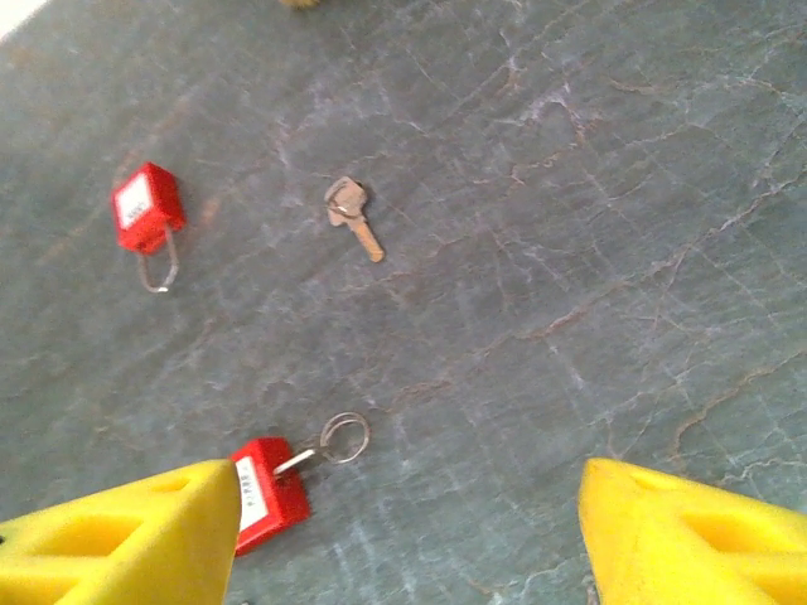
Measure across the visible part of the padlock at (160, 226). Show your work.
Actual size ≈ 4.2 cm
Opposite edges: (117, 234), (184, 222)
Size in the image = √((184 - 117)² + (234 - 222)²) = 68 px
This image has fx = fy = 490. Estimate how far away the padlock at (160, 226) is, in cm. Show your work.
Distance from the camera = focal length × actual size / size in the image = 490 × 4.2 / 68 = 30.3 cm
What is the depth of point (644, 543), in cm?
7.0
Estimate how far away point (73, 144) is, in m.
0.405
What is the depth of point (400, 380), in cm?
21.7
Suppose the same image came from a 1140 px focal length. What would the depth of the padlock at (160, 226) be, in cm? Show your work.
Distance from the camera = focal length × actual size / size in the image = 1140 × 4.2 / 68 = 70.4 cm
